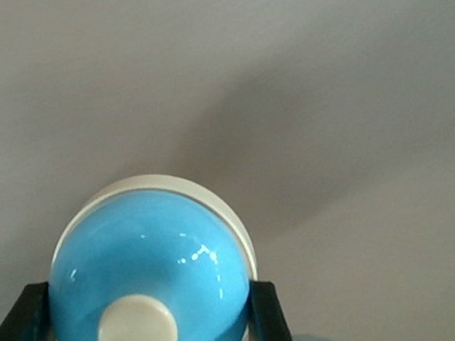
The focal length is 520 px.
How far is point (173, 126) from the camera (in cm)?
22.0
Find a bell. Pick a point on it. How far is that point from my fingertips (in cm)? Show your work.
Where the fingertips would meet: pixel (148, 305), depth ≈ 16.4 cm
Bell: pixel (142, 309), depth ≈ 12.3 cm
Ahead = object depth - fingertip depth = 12.3 - 16.4 = -4.1 cm
Right of the fingertips ≈ 0.1 cm
Down from the fingertips ≈ -1.4 cm
Straight-line distance = √(ahead² + right² + down²) = √((-4.1)² + 0.1² + (-1.4)²) = 4.3 cm
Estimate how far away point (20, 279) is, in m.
0.234
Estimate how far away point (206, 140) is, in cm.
22.0
